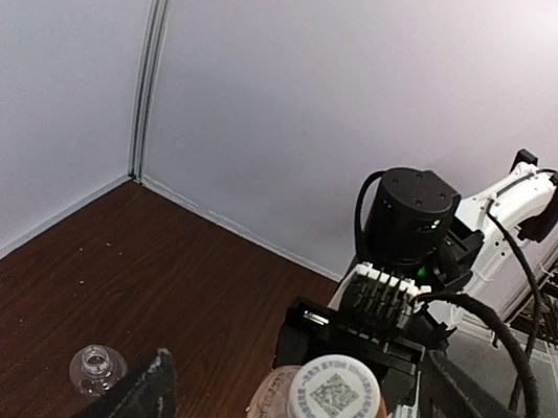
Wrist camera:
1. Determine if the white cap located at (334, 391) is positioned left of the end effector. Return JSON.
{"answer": false}
